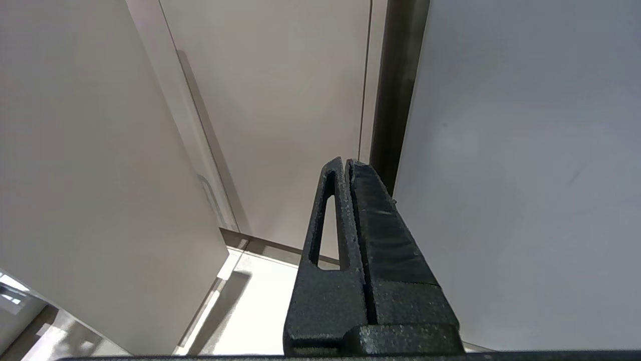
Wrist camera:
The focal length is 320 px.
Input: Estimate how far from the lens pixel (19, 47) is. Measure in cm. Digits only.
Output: 33.2
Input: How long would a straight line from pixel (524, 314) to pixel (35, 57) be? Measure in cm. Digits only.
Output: 85.0
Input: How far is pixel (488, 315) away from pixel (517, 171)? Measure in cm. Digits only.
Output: 37.6
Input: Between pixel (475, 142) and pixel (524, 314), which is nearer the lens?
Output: pixel (475, 142)
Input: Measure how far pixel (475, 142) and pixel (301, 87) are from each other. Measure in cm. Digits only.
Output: 25.8
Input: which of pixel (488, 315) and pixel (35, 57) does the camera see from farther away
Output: pixel (488, 315)
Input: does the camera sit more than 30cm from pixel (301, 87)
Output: Yes.
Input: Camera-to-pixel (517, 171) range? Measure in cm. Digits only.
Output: 44.0
